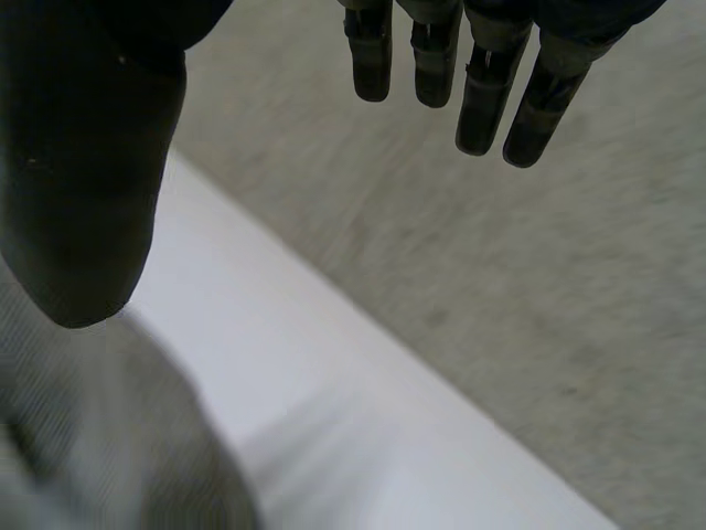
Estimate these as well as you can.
Of the spot at pixel (468, 396) and the spot at pixel (174, 275), the more remote from the camera is the spot at pixel (468, 396).
The spot at pixel (611, 491) sits 57.9 centimetres from the camera.
The camera is separated from the spot at pixel (661, 416) by 54.7 centimetres.
The distance from the camera to the spot at pixel (552, 192) is 58.1 centimetres.
The camera is separated from the spot at pixel (592, 329) by 57.3 centimetres.
Looking through the camera, the spot at pixel (446, 435) is about 53.7 centimetres away.
The straight-line distance between the spot at pixel (592, 329) and the spot at pixel (174, 275) is 53.8 centimetres.
